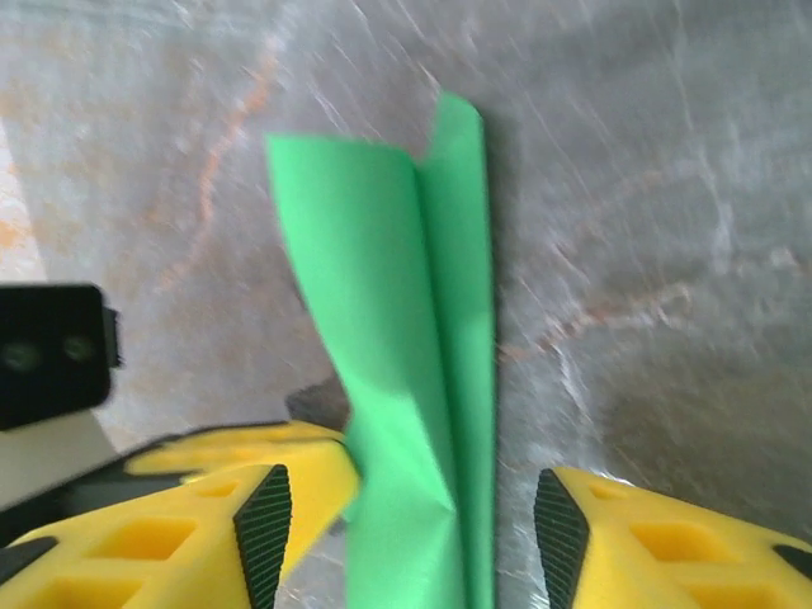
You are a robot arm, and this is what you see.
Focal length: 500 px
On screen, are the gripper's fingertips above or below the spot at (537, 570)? above
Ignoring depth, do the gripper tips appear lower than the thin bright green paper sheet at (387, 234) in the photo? yes
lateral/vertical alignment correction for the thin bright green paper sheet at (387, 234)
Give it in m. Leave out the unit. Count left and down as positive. [+0.005, -0.041]
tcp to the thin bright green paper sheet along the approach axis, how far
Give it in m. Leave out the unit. 0.026
